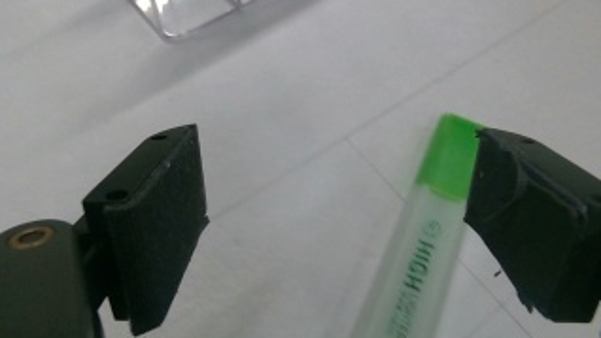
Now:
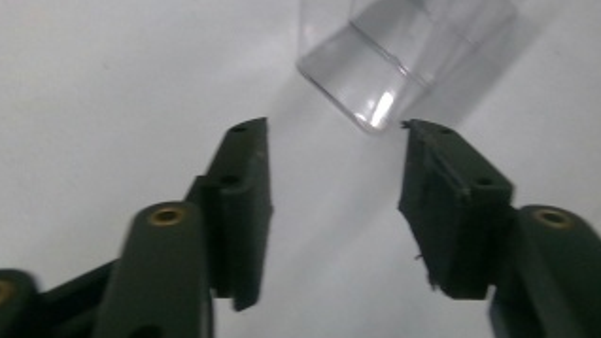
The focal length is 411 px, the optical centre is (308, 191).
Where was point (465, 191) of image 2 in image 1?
on the gripper
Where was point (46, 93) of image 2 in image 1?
out of view
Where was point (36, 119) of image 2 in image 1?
out of view
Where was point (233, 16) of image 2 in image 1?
out of view
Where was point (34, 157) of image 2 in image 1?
out of view
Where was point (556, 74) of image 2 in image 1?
out of view
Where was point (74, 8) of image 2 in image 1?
out of view
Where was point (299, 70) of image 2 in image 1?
out of view
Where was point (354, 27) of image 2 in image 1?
out of view
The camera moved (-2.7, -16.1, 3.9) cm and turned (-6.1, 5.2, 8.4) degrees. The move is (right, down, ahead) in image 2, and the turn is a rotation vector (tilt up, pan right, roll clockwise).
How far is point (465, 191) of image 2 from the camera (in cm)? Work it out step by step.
In image 1: it moves with the camera, so can't triangulate
Estimated depth ~ 8.1 cm
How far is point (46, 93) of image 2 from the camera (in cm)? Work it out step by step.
In image 1: out of view, so can't triangulate
Estimated depth ~ 19.9 cm
